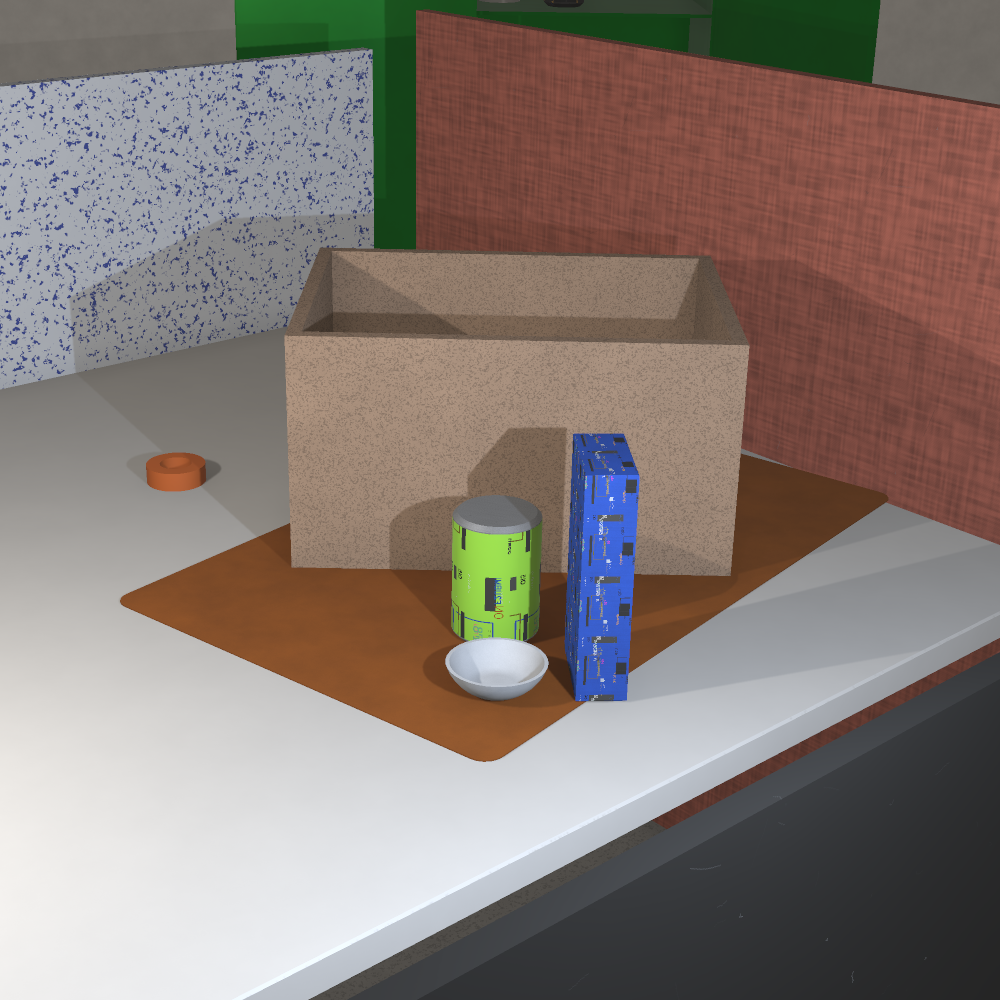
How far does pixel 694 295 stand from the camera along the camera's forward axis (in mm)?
1722

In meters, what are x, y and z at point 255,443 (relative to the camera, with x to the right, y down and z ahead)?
(-0.264, -0.061, 1.814)

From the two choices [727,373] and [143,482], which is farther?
[143,482]

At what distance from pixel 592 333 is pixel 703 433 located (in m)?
0.299

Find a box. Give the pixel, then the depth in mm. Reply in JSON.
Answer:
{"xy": [601, 566], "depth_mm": 1268}

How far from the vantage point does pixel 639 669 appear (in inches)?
53.77

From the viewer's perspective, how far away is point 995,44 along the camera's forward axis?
3720 mm

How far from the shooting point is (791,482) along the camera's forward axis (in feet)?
5.709

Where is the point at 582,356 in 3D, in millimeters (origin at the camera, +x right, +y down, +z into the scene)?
(71, -124, 1448)

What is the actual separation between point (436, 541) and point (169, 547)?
0.255m

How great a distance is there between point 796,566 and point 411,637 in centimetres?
38.3

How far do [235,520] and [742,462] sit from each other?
0.544 metres

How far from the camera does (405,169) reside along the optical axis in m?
2.557

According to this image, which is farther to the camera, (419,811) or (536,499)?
(536,499)

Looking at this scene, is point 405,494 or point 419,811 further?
point 405,494

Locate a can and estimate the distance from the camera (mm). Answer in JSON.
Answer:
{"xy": [496, 568], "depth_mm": 1359}

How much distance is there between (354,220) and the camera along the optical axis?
2.227 m

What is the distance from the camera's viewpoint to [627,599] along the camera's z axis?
50.41 inches

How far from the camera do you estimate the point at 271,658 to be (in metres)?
1.368
